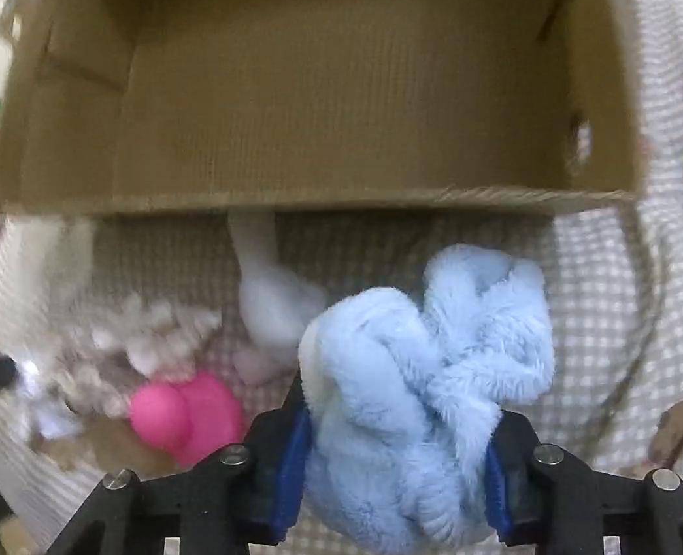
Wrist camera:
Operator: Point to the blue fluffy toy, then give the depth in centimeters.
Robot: x=429, y=380, 8.9 centimeters
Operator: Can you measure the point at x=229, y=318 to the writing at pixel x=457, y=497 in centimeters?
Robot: The camera can't see the writing from here.
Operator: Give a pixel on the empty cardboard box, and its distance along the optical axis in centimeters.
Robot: x=331, y=42, 18.9 centimeters
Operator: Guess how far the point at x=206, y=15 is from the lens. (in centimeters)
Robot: roughly 21.3 centimeters
